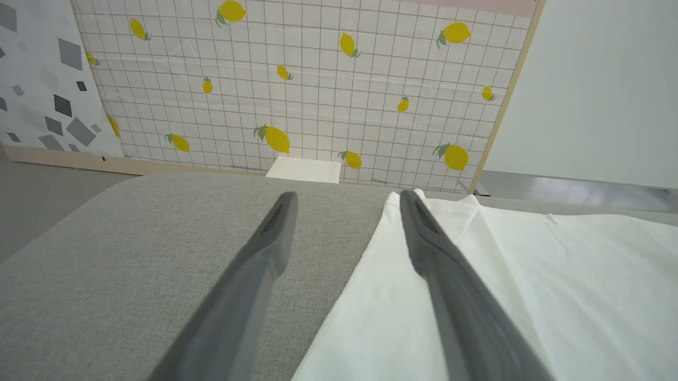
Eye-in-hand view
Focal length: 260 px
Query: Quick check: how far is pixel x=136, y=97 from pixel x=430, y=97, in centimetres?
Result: ~89.2cm
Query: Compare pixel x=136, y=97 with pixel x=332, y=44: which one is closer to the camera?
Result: pixel x=332, y=44
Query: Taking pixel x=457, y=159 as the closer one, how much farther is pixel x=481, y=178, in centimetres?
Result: ~20.9cm
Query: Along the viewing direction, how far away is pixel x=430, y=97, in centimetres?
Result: ~73.4cm
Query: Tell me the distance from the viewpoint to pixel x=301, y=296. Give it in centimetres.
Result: ~20.7cm
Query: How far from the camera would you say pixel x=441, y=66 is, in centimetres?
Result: ~69.0cm
